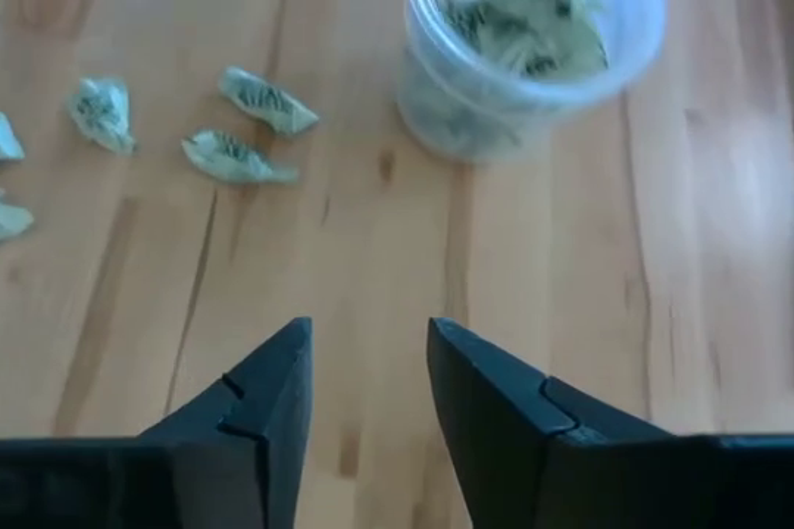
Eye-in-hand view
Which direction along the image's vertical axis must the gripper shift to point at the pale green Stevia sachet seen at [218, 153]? up
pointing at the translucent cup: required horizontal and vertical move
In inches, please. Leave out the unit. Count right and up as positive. (2.0, 1.8)
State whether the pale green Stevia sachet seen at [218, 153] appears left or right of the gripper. left
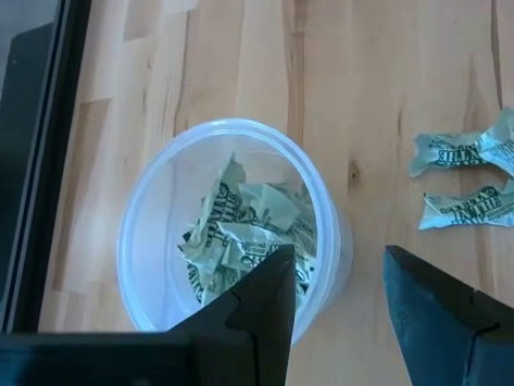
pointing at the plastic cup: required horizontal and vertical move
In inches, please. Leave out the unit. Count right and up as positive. (-2.8, 0.4)
